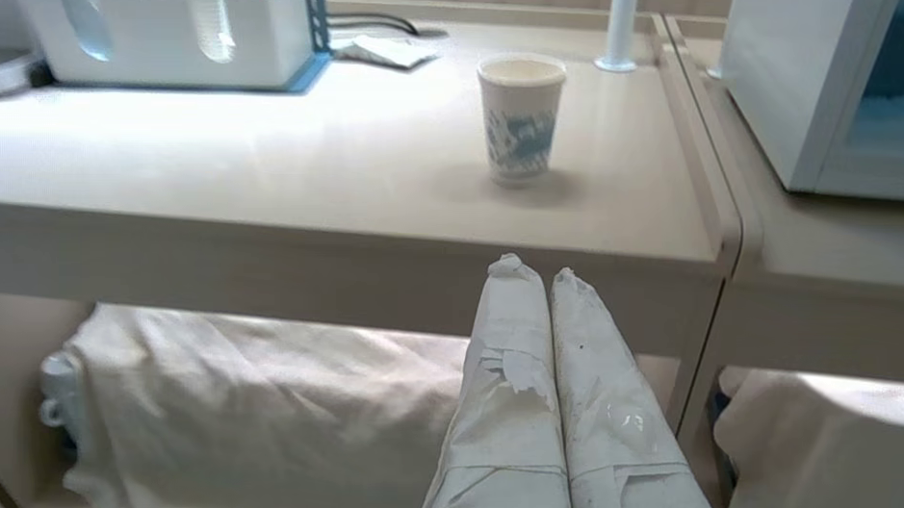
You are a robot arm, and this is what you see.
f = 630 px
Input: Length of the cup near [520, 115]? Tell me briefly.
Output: Looks like 10.6 cm.
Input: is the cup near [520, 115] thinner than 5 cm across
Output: Nope
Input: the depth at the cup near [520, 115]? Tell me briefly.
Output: It's roughly 51.3 cm from the lens.
